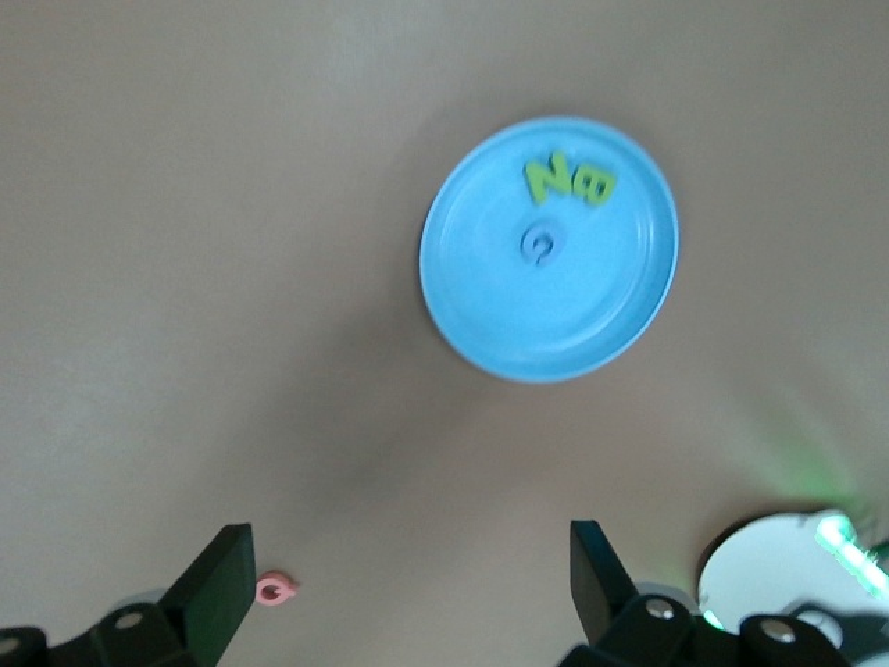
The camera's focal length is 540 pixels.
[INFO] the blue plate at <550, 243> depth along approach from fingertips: 264 millimeters
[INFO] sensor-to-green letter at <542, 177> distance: 391 millimeters
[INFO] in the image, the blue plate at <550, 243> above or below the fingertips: above
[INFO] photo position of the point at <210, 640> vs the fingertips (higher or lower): lower
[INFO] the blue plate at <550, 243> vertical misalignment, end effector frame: 101 millimeters up
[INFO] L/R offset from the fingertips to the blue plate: 93 millimeters right
